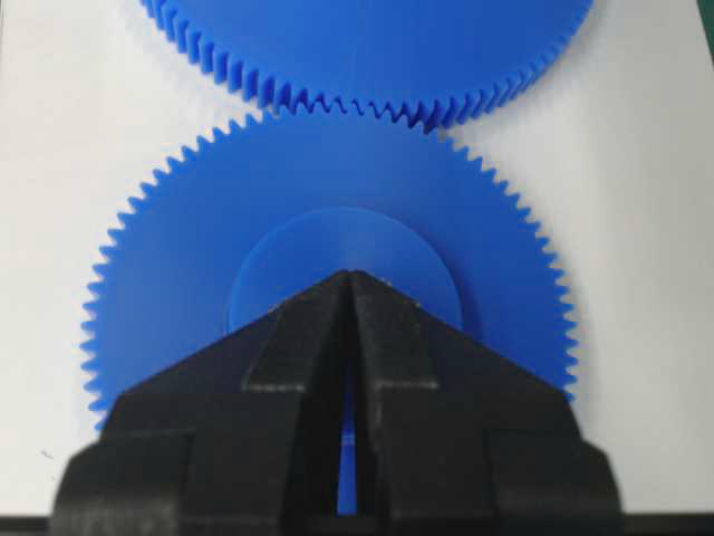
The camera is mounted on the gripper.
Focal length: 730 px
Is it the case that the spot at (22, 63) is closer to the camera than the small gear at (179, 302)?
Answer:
No.
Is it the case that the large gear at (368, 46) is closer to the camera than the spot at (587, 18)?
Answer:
Yes.
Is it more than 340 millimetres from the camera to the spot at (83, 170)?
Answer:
No.
